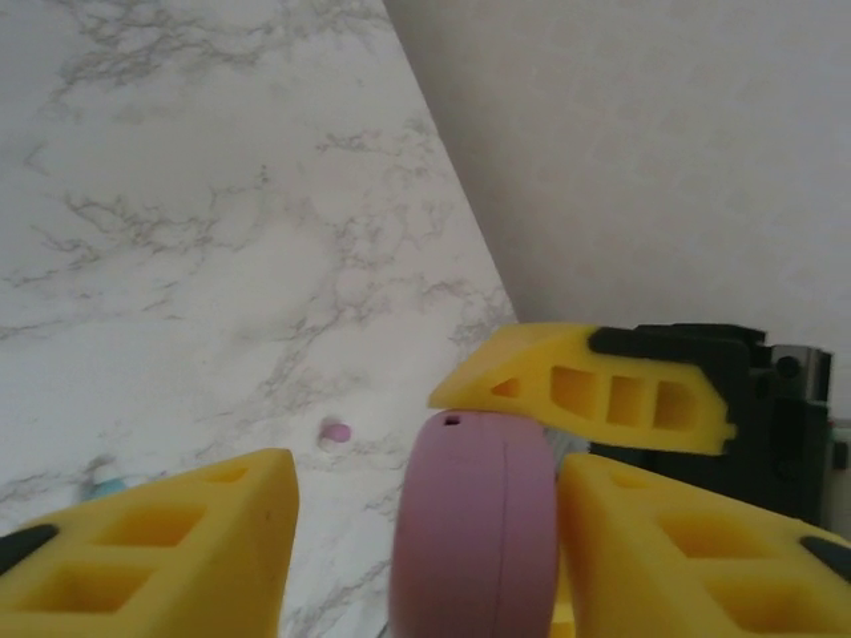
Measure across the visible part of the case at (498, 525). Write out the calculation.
True size ≈ 2.5 cm
Opposite edges: (396, 525), (556, 525)
Size in the image = 556 - 396 = 160 px
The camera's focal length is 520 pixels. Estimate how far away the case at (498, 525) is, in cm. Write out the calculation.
Depth = focal length * true size / size in the image = 520 * 2.5 / 160 = 8.1 cm
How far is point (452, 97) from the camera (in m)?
0.652
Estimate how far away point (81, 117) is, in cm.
30.8
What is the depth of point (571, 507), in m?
0.084
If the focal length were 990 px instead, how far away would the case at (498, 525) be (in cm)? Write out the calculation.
Depth = focal length * true size / size in the image = 990 * 2.5 / 160 = 15.5 cm
